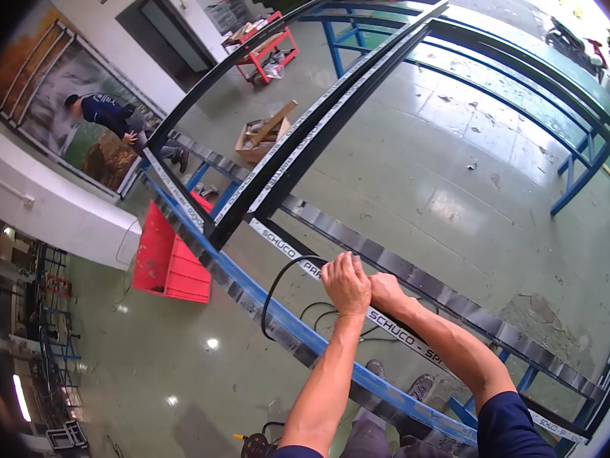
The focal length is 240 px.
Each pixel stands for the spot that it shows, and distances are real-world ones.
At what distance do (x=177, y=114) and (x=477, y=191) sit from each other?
77.37 inches

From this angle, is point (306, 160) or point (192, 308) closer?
point (306, 160)

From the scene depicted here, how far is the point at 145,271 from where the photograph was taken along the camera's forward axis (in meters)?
1.539

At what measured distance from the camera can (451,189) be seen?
1.285m

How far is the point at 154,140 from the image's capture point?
109.7 cm

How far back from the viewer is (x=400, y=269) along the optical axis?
50.1 cm

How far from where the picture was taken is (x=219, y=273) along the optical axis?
672mm

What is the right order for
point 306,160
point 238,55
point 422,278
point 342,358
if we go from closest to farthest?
point 342,358, point 422,278, point 306,160, point 238,55

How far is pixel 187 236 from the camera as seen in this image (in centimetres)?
78.3

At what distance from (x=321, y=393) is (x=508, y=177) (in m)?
1.701

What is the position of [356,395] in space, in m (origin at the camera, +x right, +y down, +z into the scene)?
(0.113, 0.384, 0.434)

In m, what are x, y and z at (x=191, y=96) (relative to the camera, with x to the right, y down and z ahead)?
(-0.704, -0.809, 1.154)

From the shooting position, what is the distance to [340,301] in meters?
0.447

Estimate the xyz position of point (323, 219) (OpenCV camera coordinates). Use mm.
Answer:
(47, -24, 617)

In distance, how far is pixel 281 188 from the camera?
663mm

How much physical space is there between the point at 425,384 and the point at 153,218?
7.394 ft

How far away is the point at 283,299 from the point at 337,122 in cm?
108.0

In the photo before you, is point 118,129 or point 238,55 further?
point 118,129

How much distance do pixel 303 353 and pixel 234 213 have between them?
1.396ft

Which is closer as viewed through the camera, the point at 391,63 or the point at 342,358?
the point at 342,358

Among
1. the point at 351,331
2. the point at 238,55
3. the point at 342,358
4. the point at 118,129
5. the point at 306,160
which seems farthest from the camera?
the point at 118,129

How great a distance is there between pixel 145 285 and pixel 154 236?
0.411m

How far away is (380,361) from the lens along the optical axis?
108.3 centimetres
